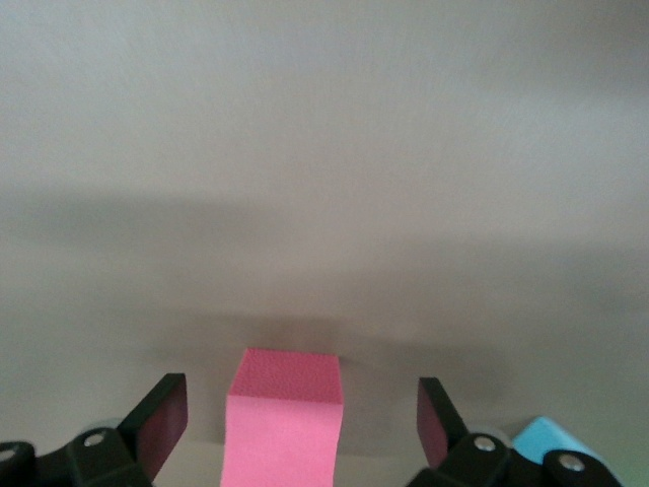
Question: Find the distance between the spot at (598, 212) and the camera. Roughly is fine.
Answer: 0.17 meters

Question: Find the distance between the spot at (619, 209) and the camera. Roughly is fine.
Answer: 0.17 meters

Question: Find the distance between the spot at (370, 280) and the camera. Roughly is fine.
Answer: 0.18 meters

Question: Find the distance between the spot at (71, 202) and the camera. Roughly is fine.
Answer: 0.17 meters

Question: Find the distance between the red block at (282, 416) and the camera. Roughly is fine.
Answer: 0.15 meters

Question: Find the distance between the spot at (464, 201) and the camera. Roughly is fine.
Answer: 0.17 meters

